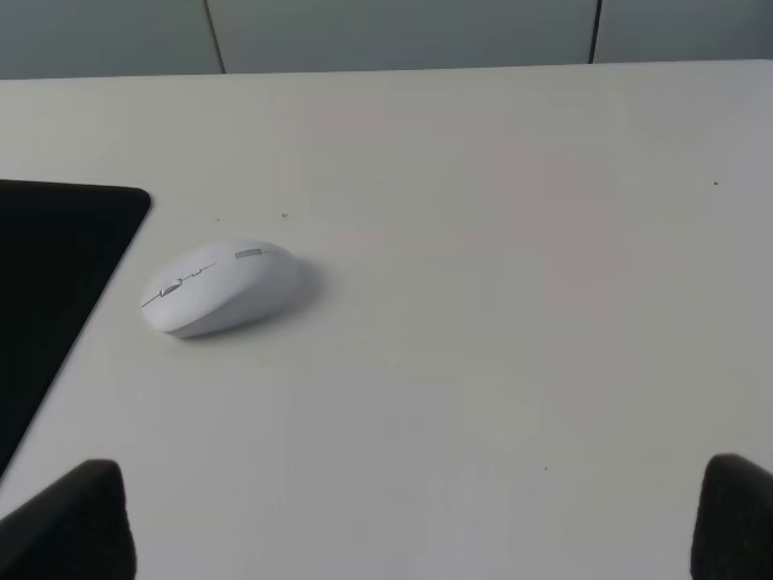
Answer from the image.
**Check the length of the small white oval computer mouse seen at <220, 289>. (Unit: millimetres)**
106 millimetres

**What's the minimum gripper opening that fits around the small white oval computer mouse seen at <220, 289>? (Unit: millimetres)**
59 millimetres

